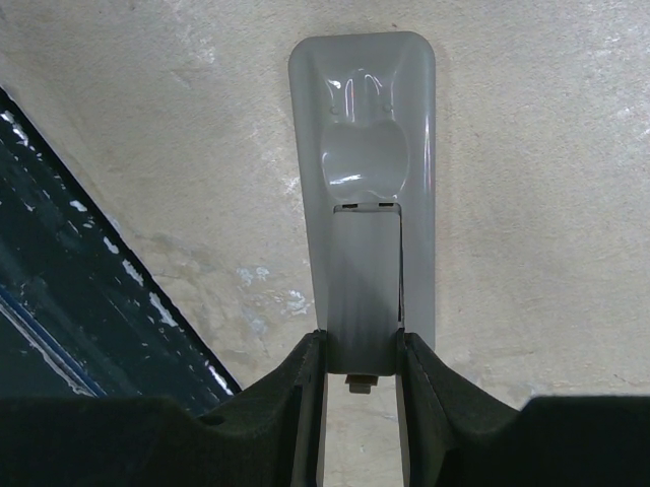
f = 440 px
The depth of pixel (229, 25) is 15.9 centimeters.
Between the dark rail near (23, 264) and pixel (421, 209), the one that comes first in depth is pixel (421, 209).
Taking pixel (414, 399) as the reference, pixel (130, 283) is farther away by 11.8 centimeters.
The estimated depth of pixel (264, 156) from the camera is 17.7 centimeters.
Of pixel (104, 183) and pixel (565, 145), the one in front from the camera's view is pixel (565, 145).
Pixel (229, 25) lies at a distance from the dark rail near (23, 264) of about 14.0 centimeters.
